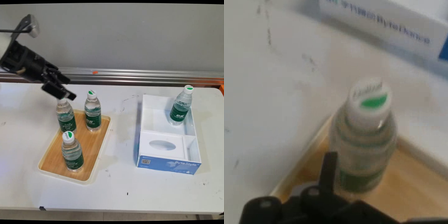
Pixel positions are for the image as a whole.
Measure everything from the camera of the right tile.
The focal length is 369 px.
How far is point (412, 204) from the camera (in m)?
0.419
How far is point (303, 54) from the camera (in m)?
0.506
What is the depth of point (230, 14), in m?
0.529
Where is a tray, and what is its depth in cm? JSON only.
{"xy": [424, 189], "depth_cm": 42.8}
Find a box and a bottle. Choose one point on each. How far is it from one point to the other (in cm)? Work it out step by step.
Box: at (399, 17), depth ≈ 47.2 cm
Bottle: at (365, 140), depth ≈ 28.4 cm
Gap in the image plane ≈ 14.3 cm
Depth gap = 47.2 − 28.4 = 18.8 cm
Distance = √(gap in the image plane² + depth gap²) = √(14.3² + 18.8²) = 23.6 cm
